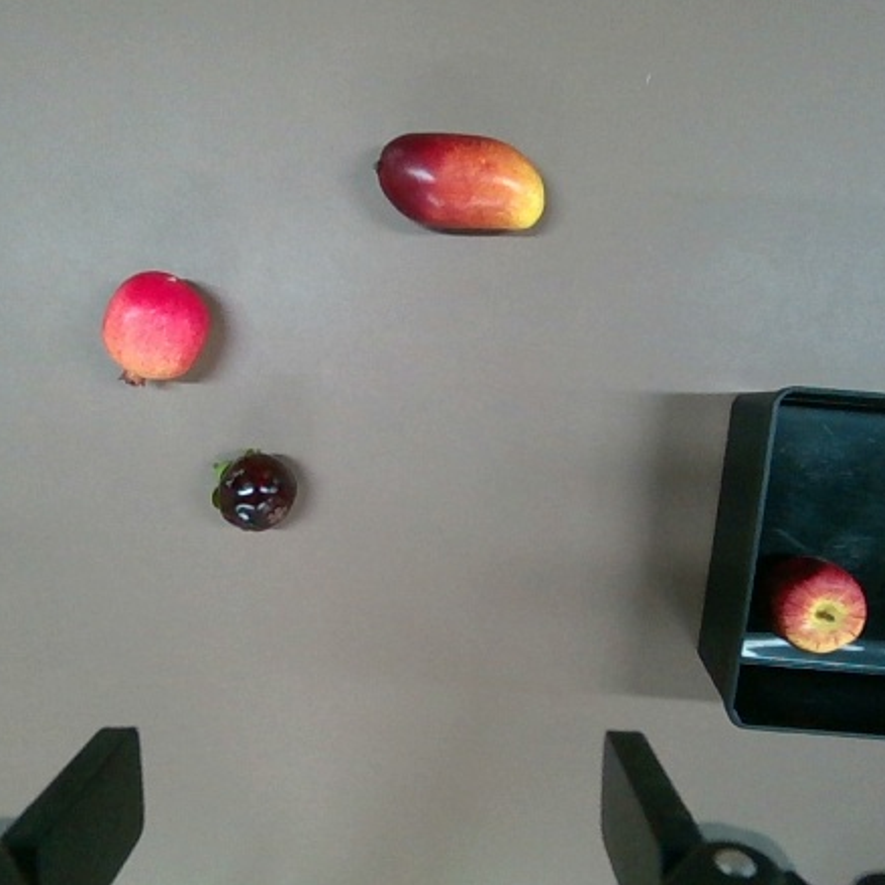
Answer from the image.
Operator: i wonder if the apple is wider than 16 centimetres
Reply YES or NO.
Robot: NO
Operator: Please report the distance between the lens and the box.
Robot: Close to 56.6 centimetres.
